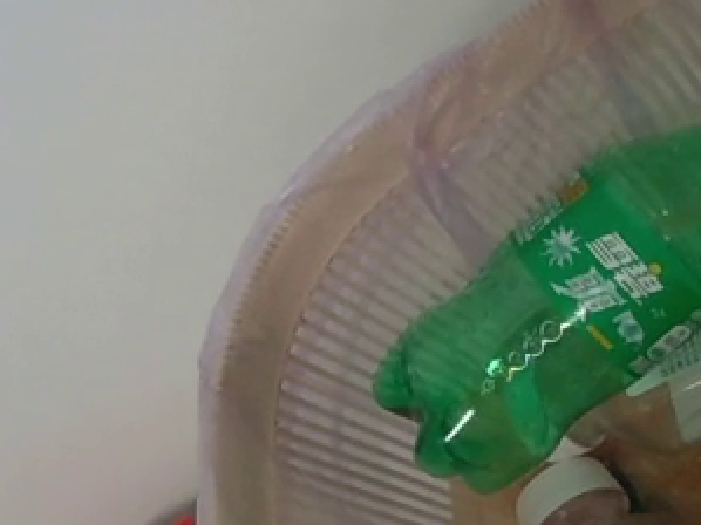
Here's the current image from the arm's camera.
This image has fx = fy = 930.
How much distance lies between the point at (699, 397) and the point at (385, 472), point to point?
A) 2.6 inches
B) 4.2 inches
B)
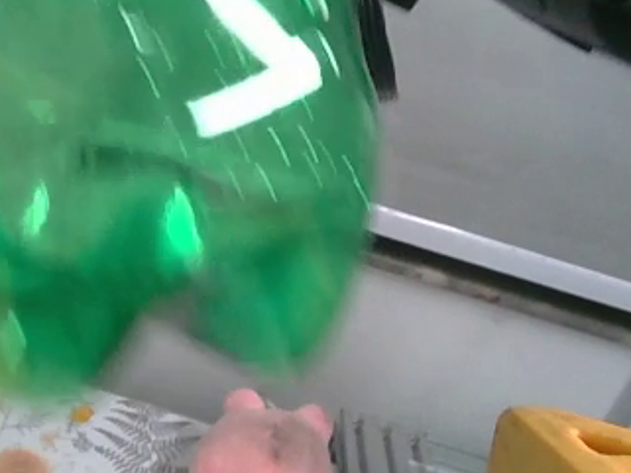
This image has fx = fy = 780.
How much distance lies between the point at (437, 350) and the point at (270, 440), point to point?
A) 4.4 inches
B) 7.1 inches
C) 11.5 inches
C)
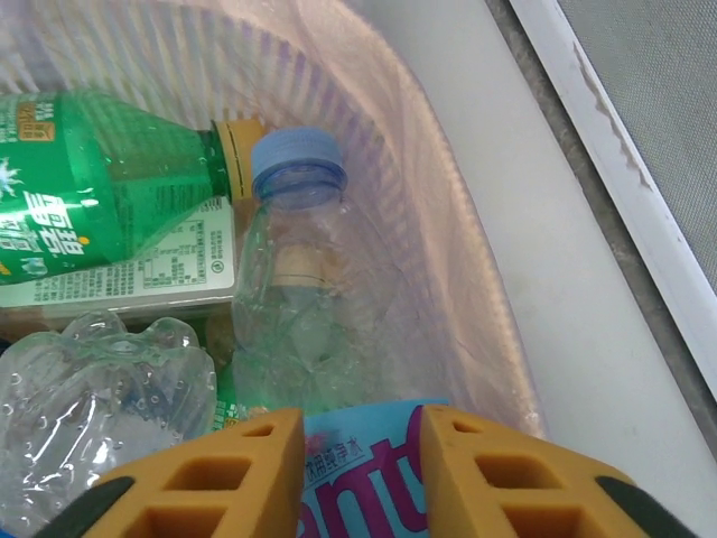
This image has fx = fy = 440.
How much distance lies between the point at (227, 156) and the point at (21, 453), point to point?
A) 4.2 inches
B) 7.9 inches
A)
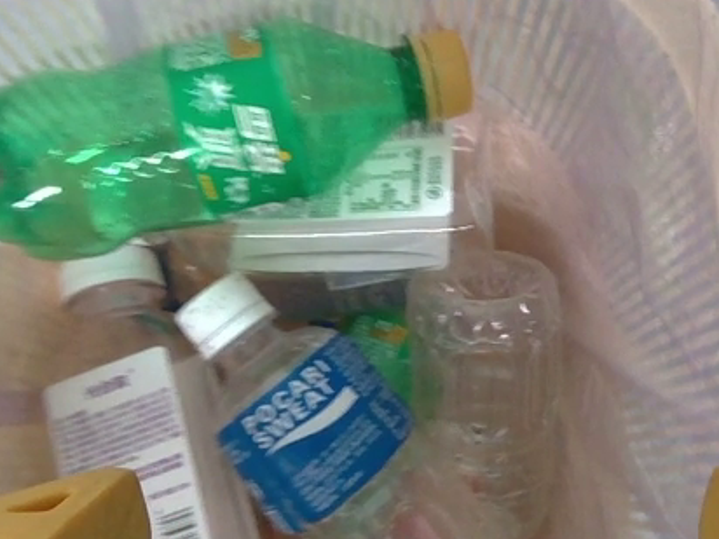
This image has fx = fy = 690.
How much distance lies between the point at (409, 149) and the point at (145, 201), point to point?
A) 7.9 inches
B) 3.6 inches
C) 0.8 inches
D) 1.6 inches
B)
